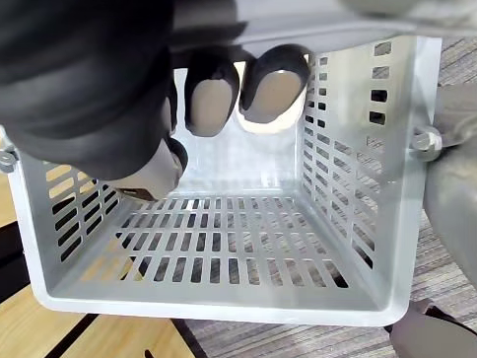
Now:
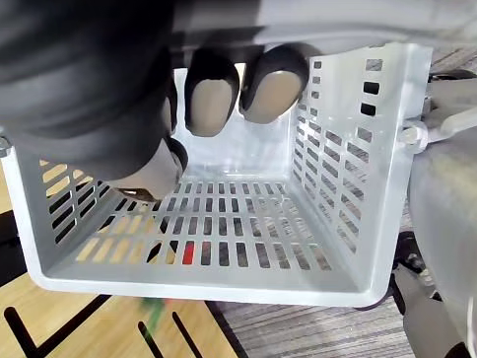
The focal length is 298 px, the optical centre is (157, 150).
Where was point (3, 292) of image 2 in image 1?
out of view
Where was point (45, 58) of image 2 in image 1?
on the gripper
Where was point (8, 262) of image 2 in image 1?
out of view
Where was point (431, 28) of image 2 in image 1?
on the gripper
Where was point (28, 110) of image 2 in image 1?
on the gripper
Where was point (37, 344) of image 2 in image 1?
out of view
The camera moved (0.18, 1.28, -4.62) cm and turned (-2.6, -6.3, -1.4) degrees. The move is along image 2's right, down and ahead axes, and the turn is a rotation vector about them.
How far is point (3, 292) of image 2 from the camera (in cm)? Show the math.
Same point in image 1: out of view, so can't triangulate
Depth: about 44.2 cm
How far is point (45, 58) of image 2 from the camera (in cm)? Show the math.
Same point in image 1: it moves with the camera, so can't triangulate
Depth: about 5.4 cm
